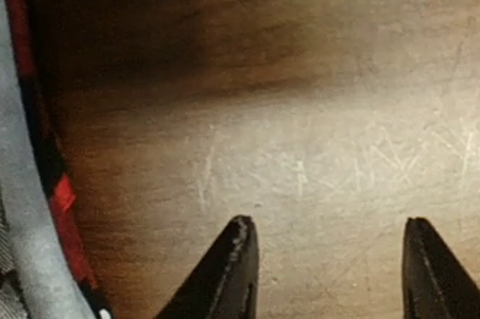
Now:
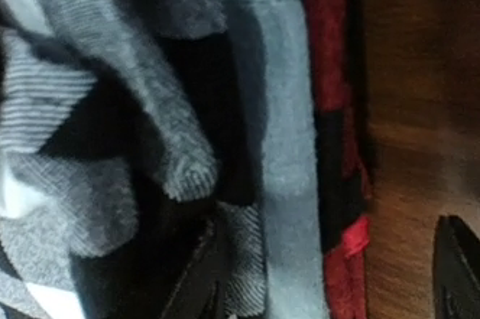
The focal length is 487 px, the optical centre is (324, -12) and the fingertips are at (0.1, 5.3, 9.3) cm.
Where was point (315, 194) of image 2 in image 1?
[29, 141]
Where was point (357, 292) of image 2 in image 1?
[80, 248]
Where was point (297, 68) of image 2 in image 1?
[3, 39]
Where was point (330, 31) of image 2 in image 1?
[19, 17]
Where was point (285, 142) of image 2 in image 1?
[2, 97]
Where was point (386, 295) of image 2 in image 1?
[104, 254]
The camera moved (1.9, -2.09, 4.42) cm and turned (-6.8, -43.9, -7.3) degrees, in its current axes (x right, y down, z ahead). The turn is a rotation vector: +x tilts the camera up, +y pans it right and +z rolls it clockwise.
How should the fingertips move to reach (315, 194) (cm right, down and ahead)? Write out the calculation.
Match in image 1: (29, 141)
Lens distortion: large, but it mostly cancels out here
Without the rotation = (29, 141) rotated by (6.8, 43.9, 7.3) degrees = (424, 52)
Disparity in y = 52 - 194 = -142 px
Pixels from centre = 52 - (-12) = 64 px
Depth = (focal length * move down - pixels from centre * move ahead) / disparity = (487 * (-2.09) - 64 * 4.42) / (-142) = (-1017.83 - 282.88) / (-142) = -1300.71 / (-142) = 9.2 cm
Right of the camera ~ -0.2 cm
Down from the camera ~ 4.1 cm
Offset = (right, down, depth) - fingertips = (-0.2, 4.1, 9.2) - (0.1, 5.3, 9.3) = (-0.3, -1.2, -0.1) cm
Would the fingertips close on that exact spot? maybe
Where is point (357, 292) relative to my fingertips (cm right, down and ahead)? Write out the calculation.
Match in image 1: (80, 248)
Lens distortion: large, but it mostly cancels out here
Without the rotation = (80, 248) rotated by (6.8, 43.9, 7.3) degrees = (453, 153)
Disparity in y = 153 - 292 = -139 px
Pixels from centre = 153 - (-12) = 165 px
Depth = (focal length * move down - pixels from centre * move ahead) / disparity = (487 * (-2.09) - 165 * 4.42) / (-139) = (-1017.83 - 729.3) / (-139) = -1747.13 / (-139) = 12.6 cm
Right of the camera ~ 1.0 cm
Down from the camera ~ 9.1 cm
Offset = (right, down, depth) - fingertips = (1.0, 9.1, 12.6) - (0.1, 5.3, 9.3) = (0.9, 3.8, 3.3) cm
Would the fingertips close on that exact spot? no
